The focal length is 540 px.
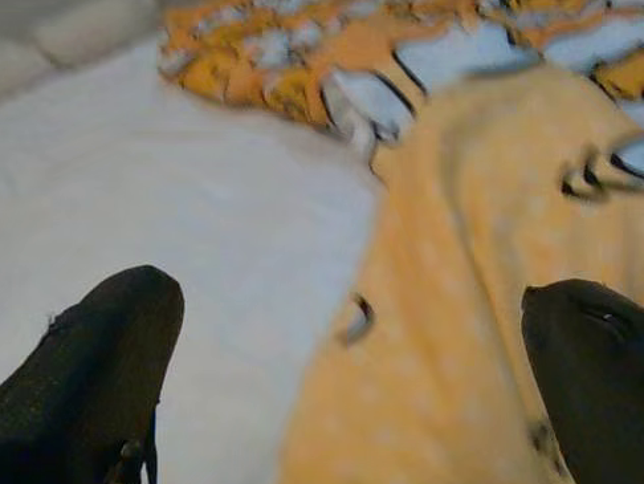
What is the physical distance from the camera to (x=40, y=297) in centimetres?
50.2

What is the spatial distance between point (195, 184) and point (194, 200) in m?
0.032

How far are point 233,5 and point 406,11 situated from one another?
1.534ft

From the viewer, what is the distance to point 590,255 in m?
0.294

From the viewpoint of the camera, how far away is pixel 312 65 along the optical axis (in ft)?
1.866

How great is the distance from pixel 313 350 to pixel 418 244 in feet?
0.314

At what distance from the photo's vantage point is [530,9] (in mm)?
658

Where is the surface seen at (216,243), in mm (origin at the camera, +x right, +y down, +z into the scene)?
(-94, 2, 485)

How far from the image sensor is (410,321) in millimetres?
320

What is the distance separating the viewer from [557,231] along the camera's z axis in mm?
309

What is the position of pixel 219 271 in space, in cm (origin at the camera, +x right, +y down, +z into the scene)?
(-8.6, 2.5, 45.2)

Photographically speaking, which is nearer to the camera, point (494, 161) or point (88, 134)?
point (494, 161)

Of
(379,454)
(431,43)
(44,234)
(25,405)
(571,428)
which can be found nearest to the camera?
(25,405)

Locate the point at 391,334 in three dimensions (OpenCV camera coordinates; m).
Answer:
(0.041, 0.056, 0.322)

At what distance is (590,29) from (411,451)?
1.567 ft

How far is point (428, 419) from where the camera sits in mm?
284

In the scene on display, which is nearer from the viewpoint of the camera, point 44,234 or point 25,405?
point 25,405

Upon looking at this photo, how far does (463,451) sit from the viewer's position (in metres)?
0.273

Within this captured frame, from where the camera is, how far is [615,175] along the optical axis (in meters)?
0.312

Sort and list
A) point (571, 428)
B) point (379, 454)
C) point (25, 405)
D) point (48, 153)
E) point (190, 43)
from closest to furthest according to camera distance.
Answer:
point (25, 405) → point (571, 428) → point (379, 454) → point (48, 153) → point (190, 43)

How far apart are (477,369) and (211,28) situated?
36.84 inches

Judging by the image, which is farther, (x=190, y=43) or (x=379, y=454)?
(x=190, y=43)

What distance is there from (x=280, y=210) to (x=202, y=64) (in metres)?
0.404
